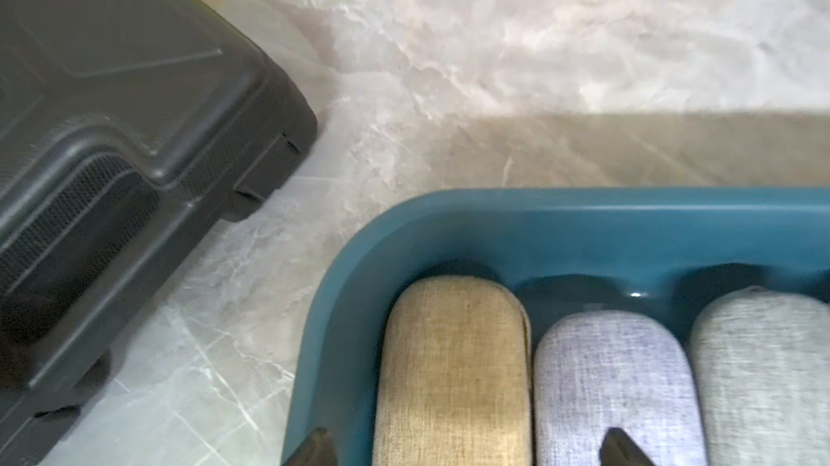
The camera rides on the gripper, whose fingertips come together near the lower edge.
Q: I need the approach-axis distance from the fingertips to the dark teal storage box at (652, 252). (Unit: mm)
A: 75 mm
Q: Left or right of the claw is the dark teal storage box?
A: Right
